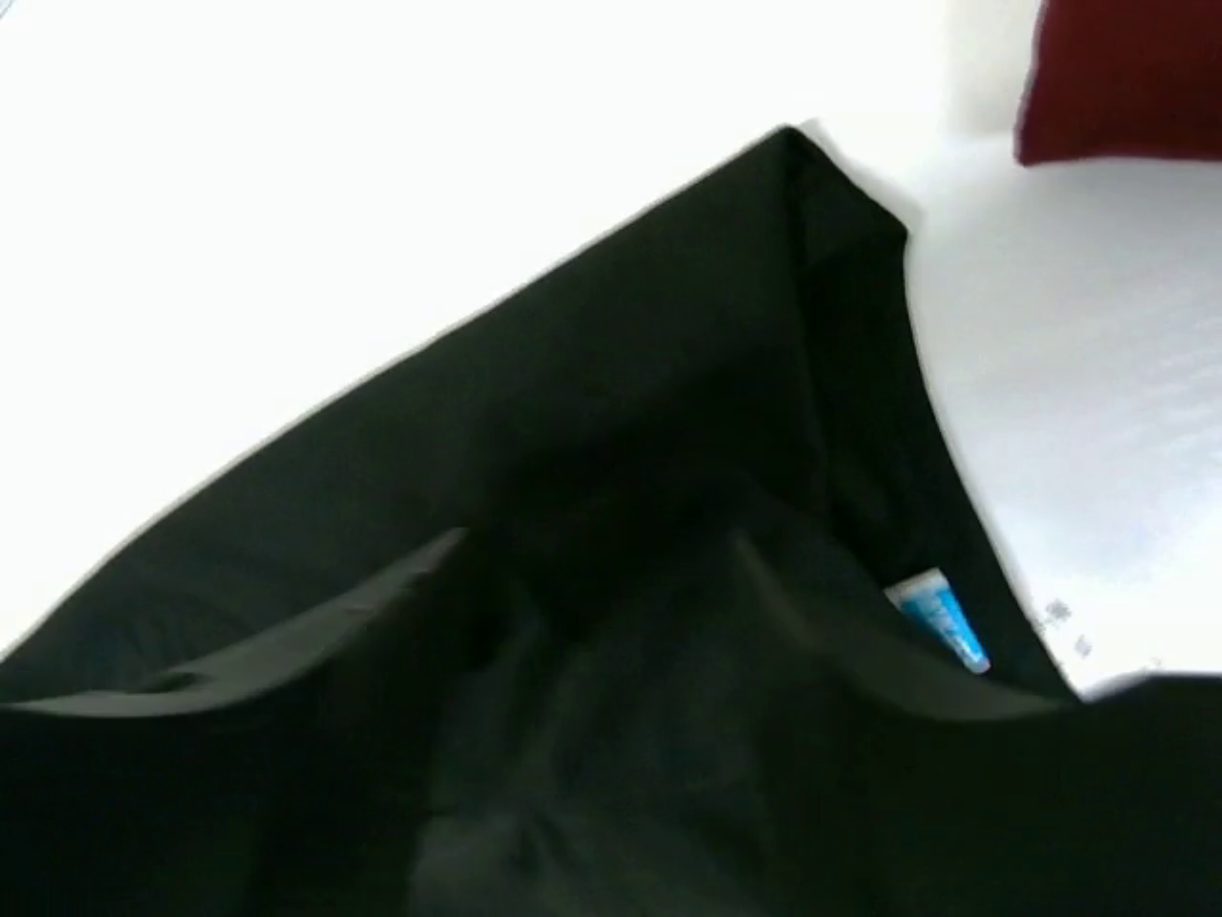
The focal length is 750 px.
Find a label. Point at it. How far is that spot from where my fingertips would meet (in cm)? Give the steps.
Where the fingertips would meet: at (598, 549), depth ≈ 14.9 cm
Label: at (923, 597), depth ≈ 17.9 cm
Ahead = object depth - fingertip depth = 17.9 - 14.9 = 3.0 cm
Right of the fingertips ≈ 7.6 cm
Down from the fingertips ≈ 1.5 cm
Straight-line distance = sqrt(ahead^2 + right^2 + down^2) = sqrt(3.0^2 + 7.6^2 + 1.5^2) = 8.3 cm
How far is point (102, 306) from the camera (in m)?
0.27
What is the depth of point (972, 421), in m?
0.17
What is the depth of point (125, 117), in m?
0.24
